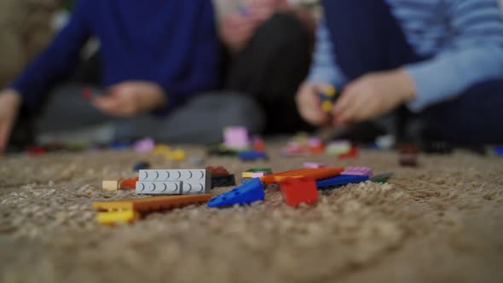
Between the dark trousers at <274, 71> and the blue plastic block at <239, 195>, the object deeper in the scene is the dark trousers.
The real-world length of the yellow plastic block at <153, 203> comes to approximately 0.077 m.
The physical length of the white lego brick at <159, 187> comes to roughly 0.032 m.
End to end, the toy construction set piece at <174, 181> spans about 0.054 m.
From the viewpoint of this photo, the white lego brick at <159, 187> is 0.377 m away.
